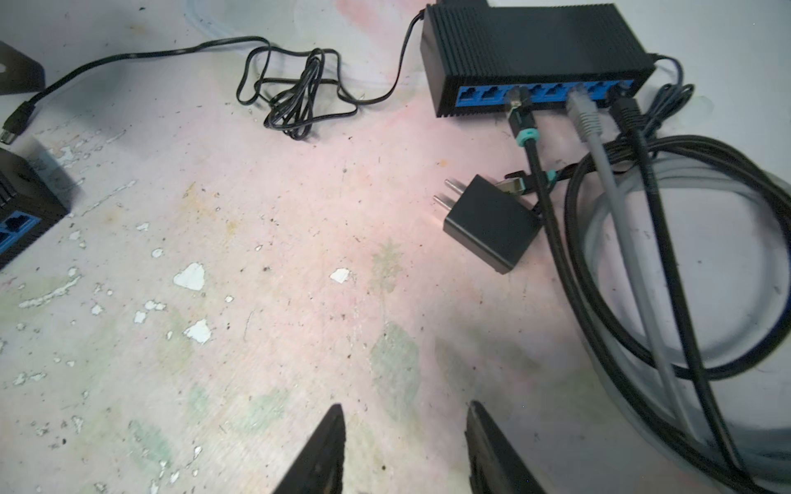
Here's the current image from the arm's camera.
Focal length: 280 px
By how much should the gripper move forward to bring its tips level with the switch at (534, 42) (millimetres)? 156 mm from the fingertips.
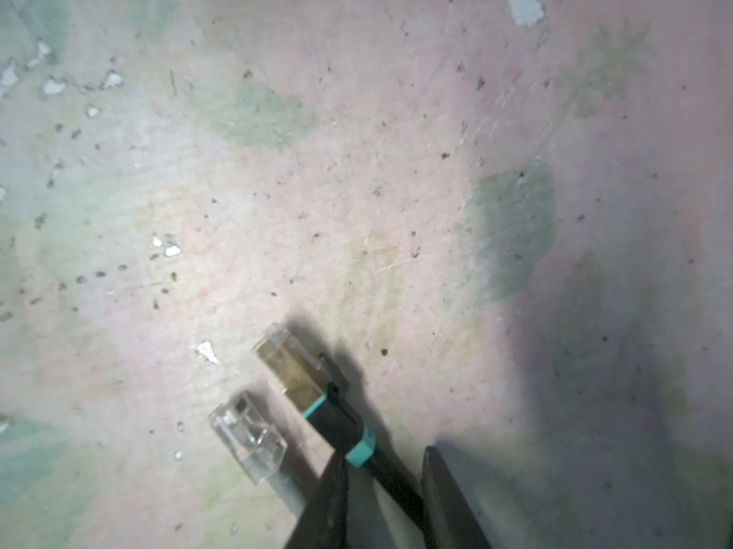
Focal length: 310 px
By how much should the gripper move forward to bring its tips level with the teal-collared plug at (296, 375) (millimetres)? 5 mm from the fingertips.
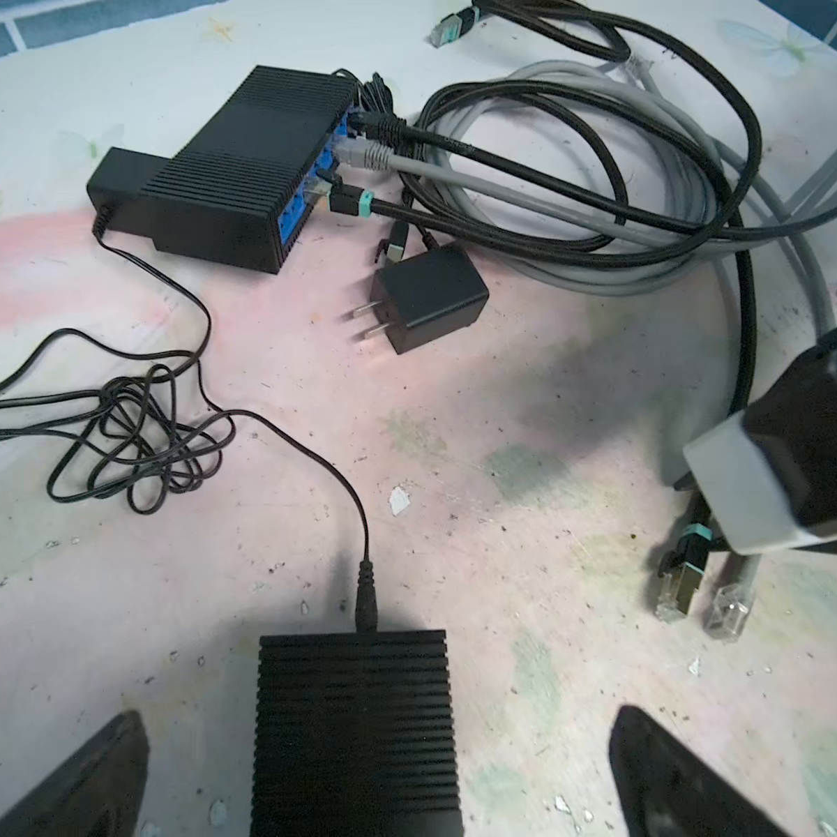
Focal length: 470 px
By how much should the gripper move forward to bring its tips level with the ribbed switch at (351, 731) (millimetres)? 39 mm from the fingertips.
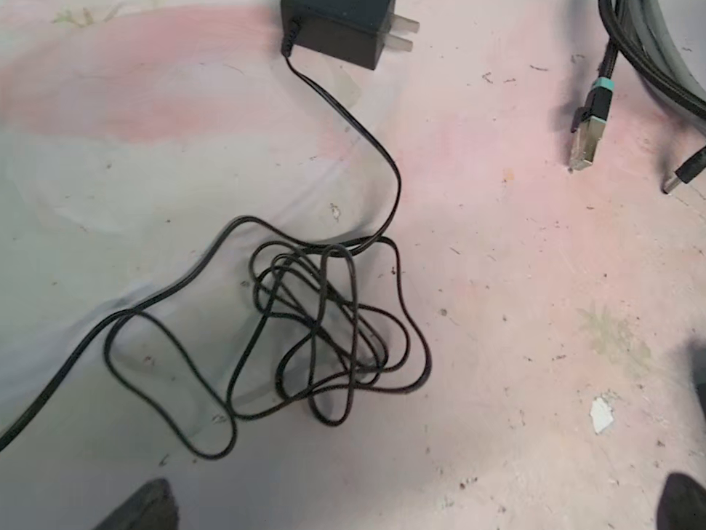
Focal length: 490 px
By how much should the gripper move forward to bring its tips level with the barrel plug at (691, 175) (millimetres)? 162 mm from the fingertips.
